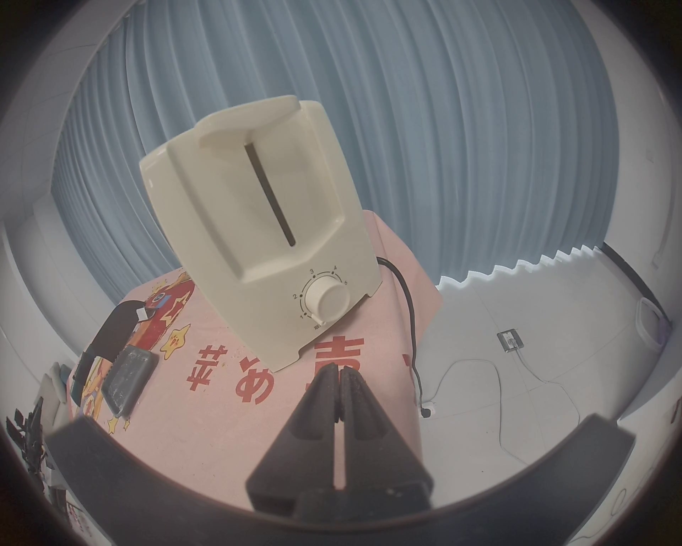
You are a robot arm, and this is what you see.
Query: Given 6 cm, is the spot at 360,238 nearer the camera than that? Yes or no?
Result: no
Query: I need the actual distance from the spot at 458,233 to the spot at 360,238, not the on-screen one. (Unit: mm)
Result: 1009 mm
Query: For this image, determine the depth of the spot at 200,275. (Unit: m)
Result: 0.079 m
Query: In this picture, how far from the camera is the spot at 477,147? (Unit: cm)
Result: 59.9 cm
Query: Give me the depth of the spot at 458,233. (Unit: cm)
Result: 90.1 cm
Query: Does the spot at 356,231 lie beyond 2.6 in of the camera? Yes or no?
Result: yes
